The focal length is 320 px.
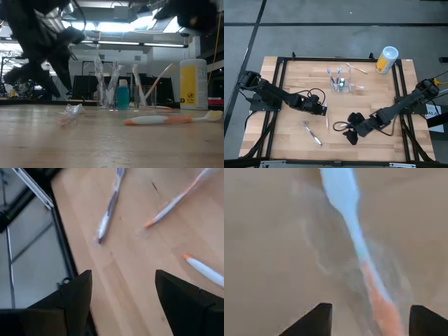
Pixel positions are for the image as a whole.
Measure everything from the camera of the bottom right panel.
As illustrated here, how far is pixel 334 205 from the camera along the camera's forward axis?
151 mm

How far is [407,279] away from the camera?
6.83 inches

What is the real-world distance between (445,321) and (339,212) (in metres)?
0.08

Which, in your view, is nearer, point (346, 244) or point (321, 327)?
point (321, 327)

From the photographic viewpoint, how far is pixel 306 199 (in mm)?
144

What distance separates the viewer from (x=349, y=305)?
0.16 meters

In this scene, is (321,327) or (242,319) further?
(242,319)

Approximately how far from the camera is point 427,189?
6.96 inches

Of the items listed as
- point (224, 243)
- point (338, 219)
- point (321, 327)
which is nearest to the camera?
point (321, 327)

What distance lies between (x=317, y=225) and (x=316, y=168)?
0.084 feet

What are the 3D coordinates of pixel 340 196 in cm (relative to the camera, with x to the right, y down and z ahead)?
(0.2, -2.6, 15.2)

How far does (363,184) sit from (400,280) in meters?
0.06

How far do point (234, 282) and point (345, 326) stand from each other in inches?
2.31

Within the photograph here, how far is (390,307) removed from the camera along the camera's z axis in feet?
0.56

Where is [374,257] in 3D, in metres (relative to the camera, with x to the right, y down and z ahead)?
(0.020, 0.003, 0.163)

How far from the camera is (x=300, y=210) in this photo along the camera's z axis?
0.470 feet

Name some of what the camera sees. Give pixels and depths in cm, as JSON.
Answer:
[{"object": "wrapped orange-and-white toothbrush", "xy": [357, 244], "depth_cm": 15.8}]

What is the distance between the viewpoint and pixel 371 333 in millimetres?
165
